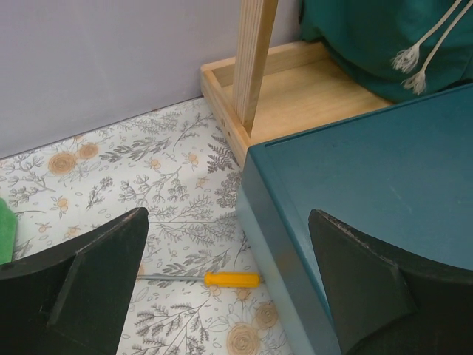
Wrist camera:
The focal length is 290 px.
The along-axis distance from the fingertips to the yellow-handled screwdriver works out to 5.1 centimeters.
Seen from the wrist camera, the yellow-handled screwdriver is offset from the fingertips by 1.1 centimeters to the right.
